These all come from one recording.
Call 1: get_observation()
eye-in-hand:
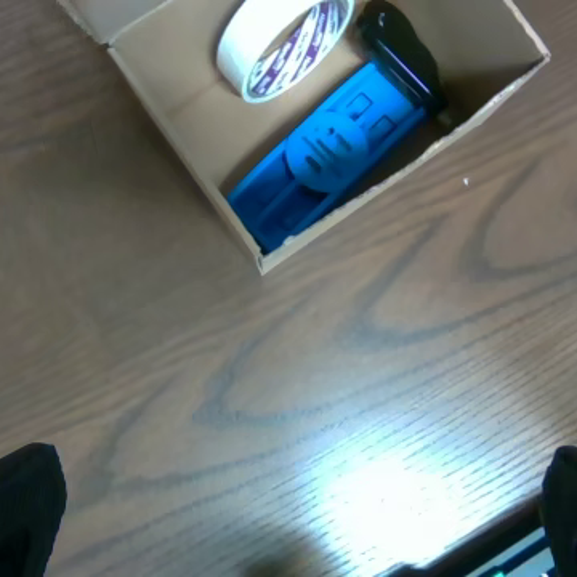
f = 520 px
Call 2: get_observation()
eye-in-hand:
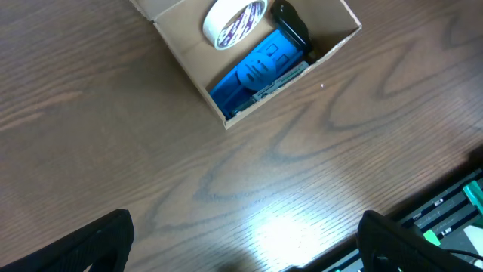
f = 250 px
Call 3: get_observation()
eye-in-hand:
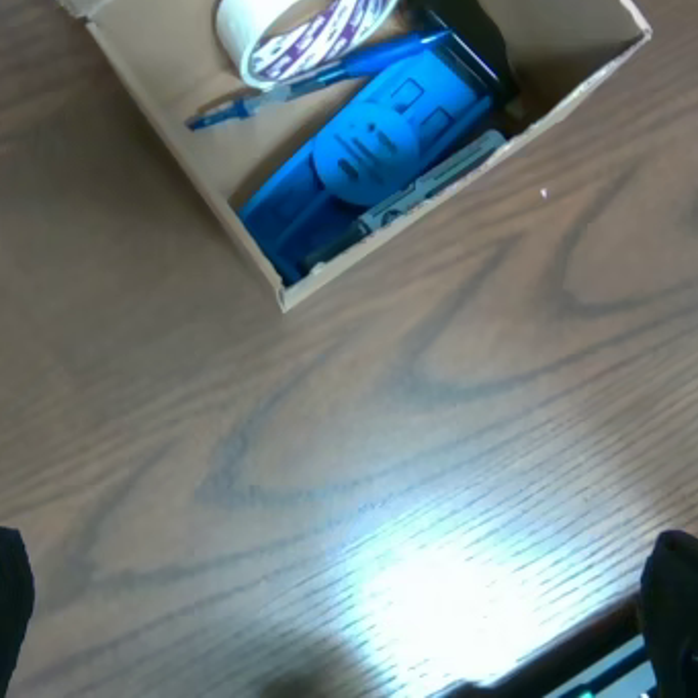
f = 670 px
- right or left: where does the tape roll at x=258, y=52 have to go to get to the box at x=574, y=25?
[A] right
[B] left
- A
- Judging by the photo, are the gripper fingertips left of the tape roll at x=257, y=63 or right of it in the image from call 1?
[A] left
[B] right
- B
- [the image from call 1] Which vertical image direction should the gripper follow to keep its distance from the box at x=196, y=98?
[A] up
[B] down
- B
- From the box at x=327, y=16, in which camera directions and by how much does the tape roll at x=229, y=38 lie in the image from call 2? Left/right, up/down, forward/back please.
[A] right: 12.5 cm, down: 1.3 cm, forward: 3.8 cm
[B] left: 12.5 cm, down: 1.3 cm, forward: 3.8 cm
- B
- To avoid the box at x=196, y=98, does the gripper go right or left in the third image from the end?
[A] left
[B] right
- B
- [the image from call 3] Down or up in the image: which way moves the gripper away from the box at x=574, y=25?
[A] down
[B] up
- A
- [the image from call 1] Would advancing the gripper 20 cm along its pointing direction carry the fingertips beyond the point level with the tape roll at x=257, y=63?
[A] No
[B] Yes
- A
